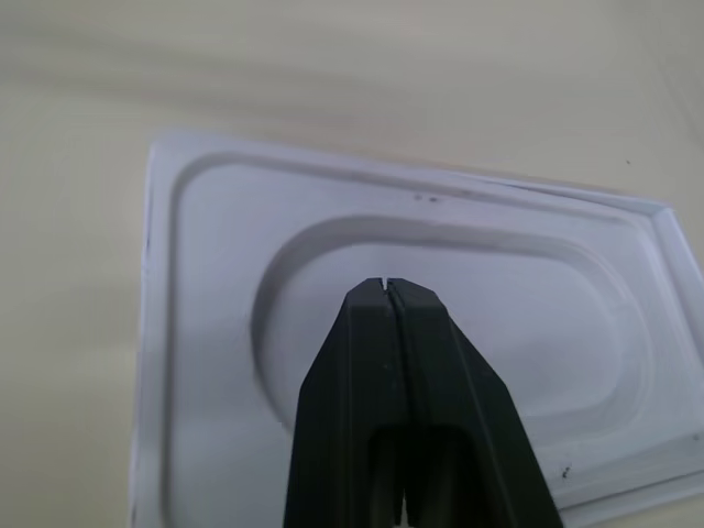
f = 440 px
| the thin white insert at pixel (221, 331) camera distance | 8.6 cm. |
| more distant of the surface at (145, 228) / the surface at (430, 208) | The surface at (430, 208). |
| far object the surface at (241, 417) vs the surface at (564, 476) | The surface at (564, 476). |
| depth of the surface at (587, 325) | 13.1 cm. |
